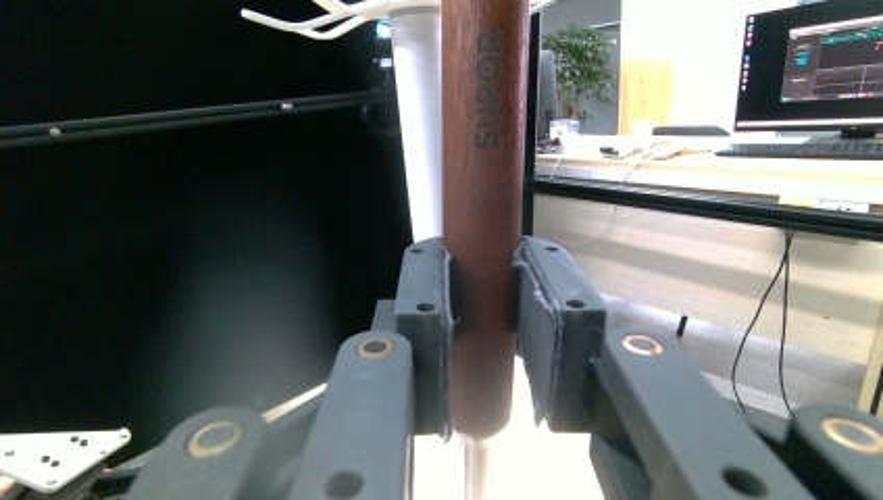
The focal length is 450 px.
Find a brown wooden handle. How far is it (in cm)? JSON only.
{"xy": [486, 26], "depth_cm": 8.3}
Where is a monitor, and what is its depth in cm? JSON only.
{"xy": [811, 67], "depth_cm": 132.9}
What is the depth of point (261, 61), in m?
1.245
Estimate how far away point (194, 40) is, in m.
1.133
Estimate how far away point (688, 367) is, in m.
0.064
